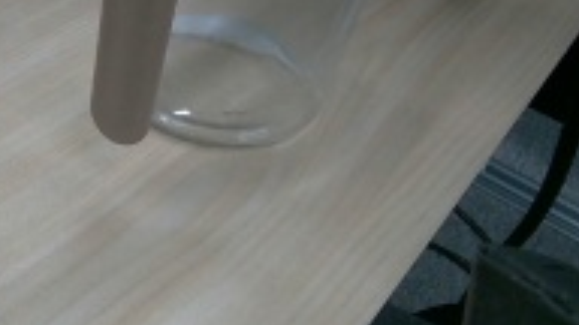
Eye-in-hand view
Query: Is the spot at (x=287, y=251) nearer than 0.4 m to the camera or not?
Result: Yes
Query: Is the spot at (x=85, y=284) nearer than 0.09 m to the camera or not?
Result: No
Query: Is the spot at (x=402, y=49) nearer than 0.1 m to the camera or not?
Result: No
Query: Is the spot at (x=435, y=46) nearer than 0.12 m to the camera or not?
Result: No
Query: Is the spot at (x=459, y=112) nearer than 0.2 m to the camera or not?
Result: No
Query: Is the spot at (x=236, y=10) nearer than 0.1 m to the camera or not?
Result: No
